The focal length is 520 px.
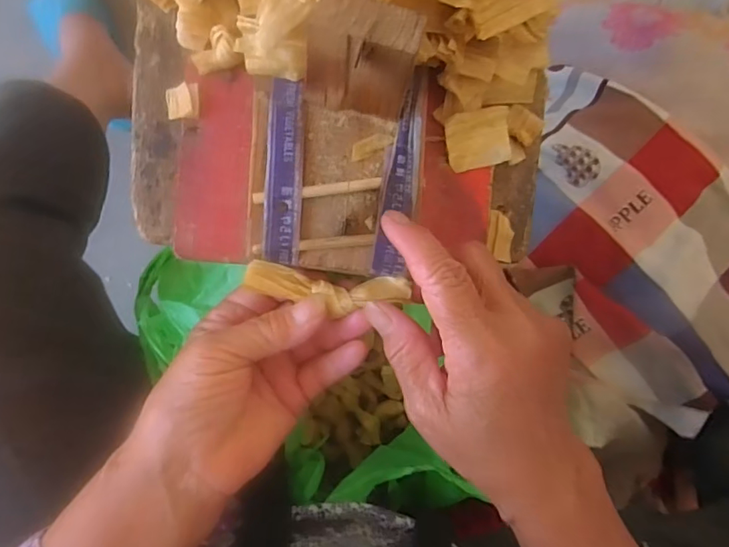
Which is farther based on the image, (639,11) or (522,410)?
(639,11)

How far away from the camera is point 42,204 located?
0.388m

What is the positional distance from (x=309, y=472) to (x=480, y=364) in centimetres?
29.7

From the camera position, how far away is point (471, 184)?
0.285m

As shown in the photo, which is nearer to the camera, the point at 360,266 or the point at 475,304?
the point at 475,304

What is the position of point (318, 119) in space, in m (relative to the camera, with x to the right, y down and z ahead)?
(-0.023, -0.077, 0.261)

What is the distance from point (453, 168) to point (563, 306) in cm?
31.2

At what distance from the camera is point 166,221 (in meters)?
0.290

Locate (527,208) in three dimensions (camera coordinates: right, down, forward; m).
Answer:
(0.094, -0.038, 0.300)

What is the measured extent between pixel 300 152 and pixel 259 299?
3.54 inches

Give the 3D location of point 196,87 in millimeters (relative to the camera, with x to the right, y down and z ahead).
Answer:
(-87, -97, 271)

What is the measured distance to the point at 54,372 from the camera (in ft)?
1.146

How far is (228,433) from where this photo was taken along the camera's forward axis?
258 millimetres

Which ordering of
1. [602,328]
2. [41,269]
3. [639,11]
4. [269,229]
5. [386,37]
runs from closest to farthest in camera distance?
[386,37] < [269,229] < [41,269] < [602,328] < [639,11]

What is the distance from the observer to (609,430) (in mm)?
497

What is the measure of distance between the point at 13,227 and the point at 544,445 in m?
0.368

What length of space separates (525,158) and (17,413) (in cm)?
35.1

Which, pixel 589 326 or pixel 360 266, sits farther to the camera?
pixel 589 326

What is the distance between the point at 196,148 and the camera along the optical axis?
27.8 centimetres

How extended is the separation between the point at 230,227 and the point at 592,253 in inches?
15.46

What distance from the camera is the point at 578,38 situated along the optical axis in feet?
2.146

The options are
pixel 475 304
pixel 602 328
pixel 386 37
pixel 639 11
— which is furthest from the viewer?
pixel 639 11

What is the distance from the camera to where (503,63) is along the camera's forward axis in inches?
10.11
